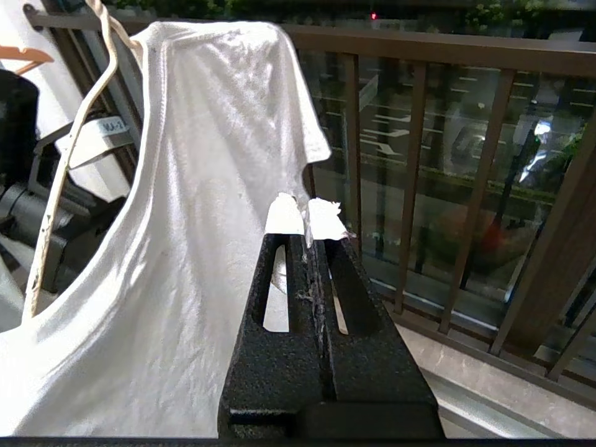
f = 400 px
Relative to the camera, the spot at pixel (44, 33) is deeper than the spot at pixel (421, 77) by 0.489 meters.
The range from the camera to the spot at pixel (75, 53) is 1.202 meters.
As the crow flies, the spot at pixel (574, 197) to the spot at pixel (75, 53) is 1.340 meters.
